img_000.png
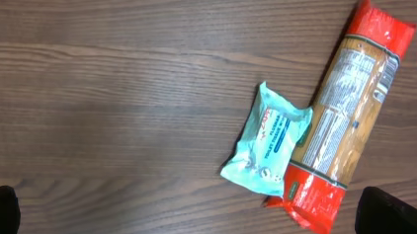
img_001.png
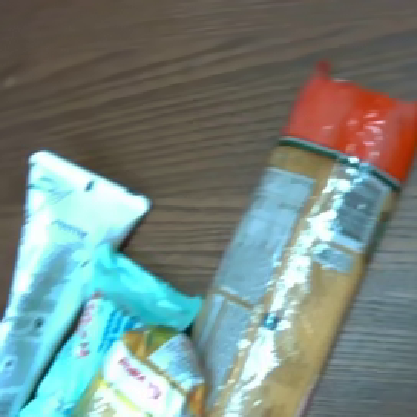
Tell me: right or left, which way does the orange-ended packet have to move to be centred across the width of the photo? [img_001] left
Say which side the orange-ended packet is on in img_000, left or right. right
